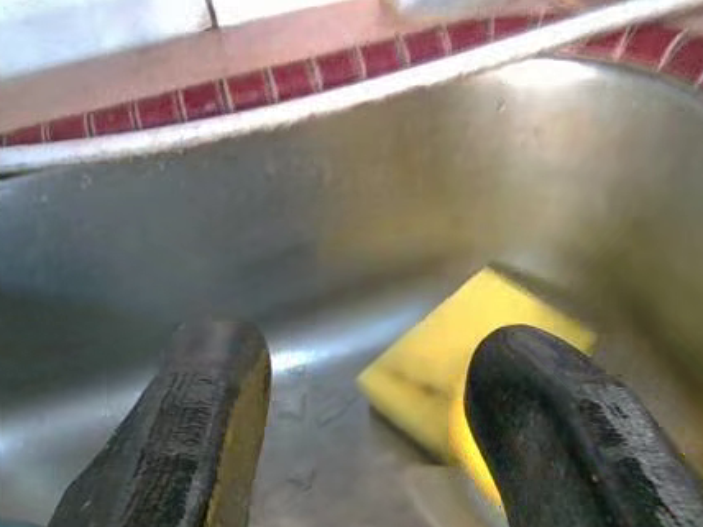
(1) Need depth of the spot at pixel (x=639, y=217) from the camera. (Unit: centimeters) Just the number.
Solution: 28.5
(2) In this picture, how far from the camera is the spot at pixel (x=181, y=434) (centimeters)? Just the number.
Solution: 6.6
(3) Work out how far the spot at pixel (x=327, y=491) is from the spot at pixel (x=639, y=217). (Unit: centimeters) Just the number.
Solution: 18.3
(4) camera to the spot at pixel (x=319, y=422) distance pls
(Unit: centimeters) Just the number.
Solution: 32.9
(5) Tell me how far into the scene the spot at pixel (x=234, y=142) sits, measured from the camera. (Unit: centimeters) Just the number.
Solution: 27.3
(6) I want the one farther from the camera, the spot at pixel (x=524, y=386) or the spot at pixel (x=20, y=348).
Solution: spot at pixel (x=20, y=348)
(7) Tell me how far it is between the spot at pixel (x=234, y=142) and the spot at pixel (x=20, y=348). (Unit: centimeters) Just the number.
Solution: 14.6
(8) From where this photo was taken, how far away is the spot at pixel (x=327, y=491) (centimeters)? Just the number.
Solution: 30.4
